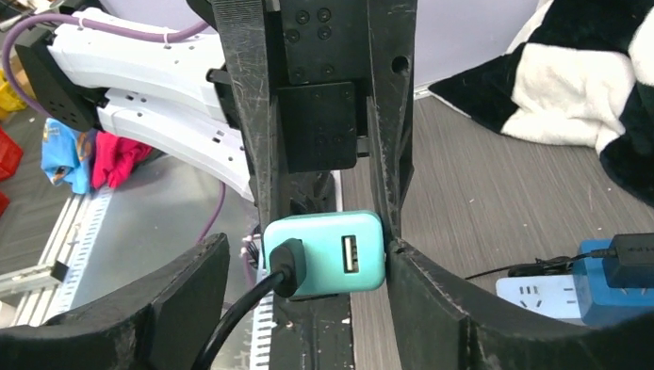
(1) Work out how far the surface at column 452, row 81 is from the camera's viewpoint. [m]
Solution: Its depth is about 0.653 meters.
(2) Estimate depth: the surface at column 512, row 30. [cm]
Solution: 67.2 centimeters or so.
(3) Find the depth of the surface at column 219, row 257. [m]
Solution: About 0.137 meters from the camera.
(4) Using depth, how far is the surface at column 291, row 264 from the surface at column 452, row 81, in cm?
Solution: Close to 59.9 centimeters.
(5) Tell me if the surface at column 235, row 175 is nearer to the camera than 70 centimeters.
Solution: yes
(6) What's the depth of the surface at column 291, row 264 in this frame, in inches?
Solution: The camera is 4.9 inches from the surface at column 291, row 264.
